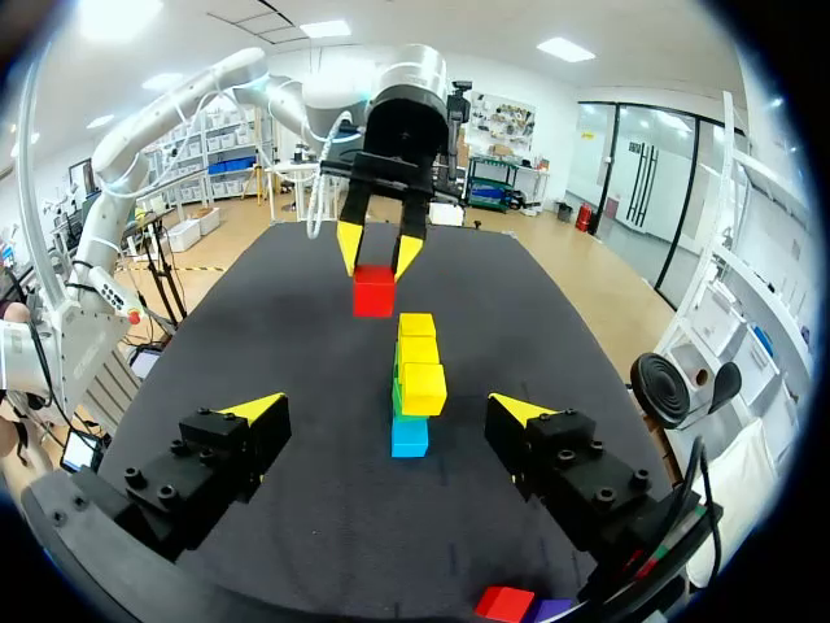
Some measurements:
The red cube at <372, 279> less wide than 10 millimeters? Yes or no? No.
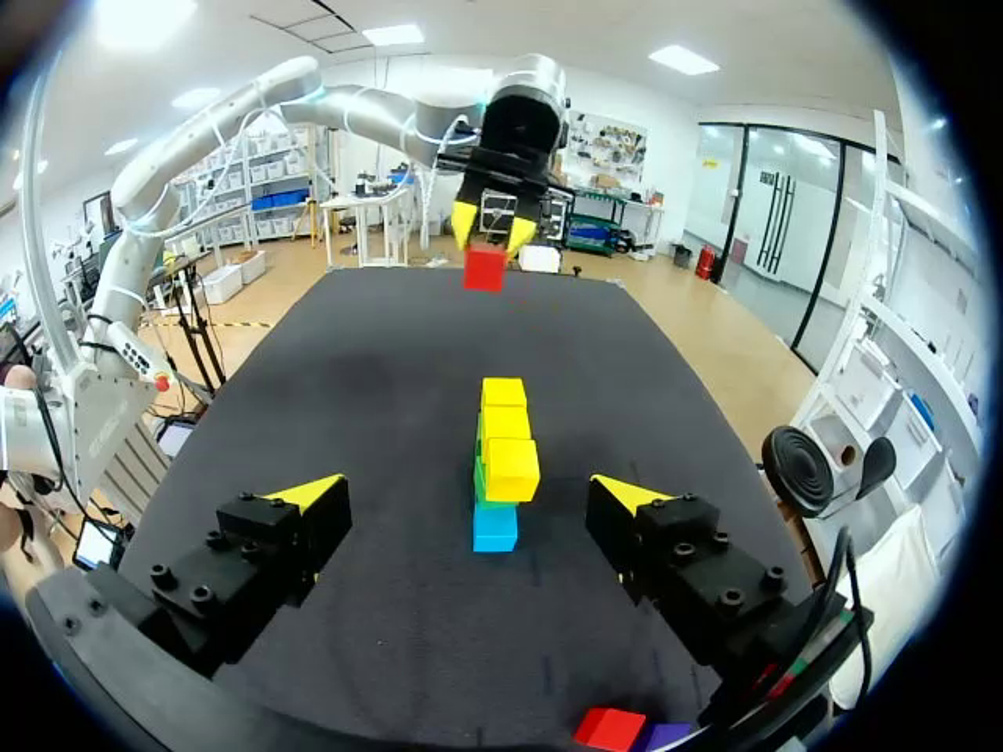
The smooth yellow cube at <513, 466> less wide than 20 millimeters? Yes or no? No.
